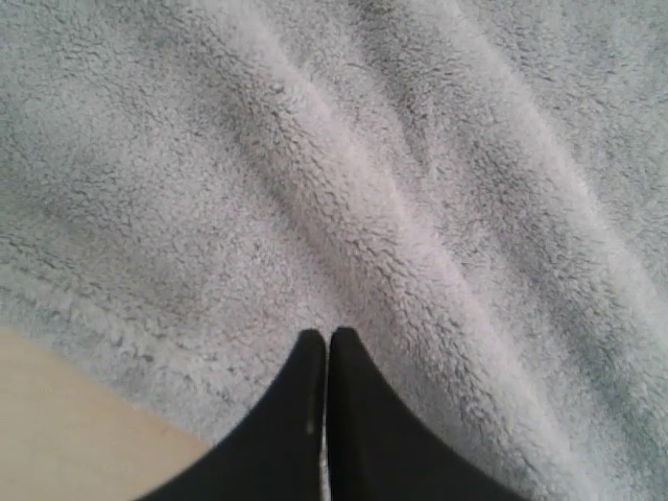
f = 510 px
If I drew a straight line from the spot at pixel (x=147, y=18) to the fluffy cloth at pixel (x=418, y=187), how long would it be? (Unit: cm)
Best guess: 9.8cm.
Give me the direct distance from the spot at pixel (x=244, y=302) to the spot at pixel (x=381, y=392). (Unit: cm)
Straight line: 7.1cm.
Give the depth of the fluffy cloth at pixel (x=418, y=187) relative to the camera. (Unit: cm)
About 15.6cm.
